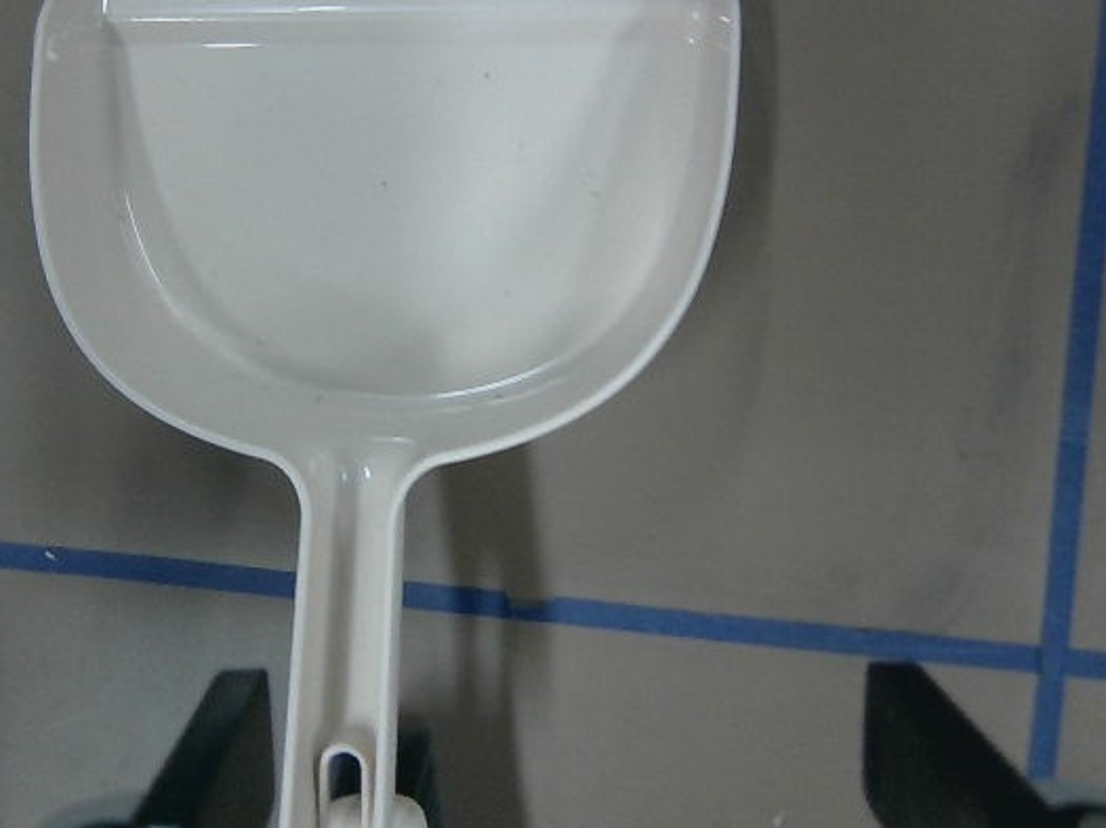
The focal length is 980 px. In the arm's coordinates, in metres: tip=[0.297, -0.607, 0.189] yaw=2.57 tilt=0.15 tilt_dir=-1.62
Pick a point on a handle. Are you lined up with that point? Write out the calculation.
Handle: at (350, 572)
Where the gripper would land: (571, 514)
Error right in the image ≈ -0.063 m
Error up in the image ≈ -0.005 m
Image right, in the arm's axes = (cos(yaw), sin(yaw)) = (cos(2.57), sin(2.57)) = (-0.841, 0.541)
Image up, in the arm's axes = (-sin(yaw), cos(yaw)) = (-0.541, -0.841)
Move = error right × image right + error up × image up = -0.063 × (-0.841, 0.541) + (-0.005) × (-0.541, -0.841) = (0.056, -0.030) m
New position = tip + move = (0.297, -0.607) + (0.056, -0.030) = (0.353, -0.637) m
Distance to move = √(0.056² + (-0.030)²) = 0.064 m
Lined up (within 0.02 m)? 0.064 ≥ 0.02, so no
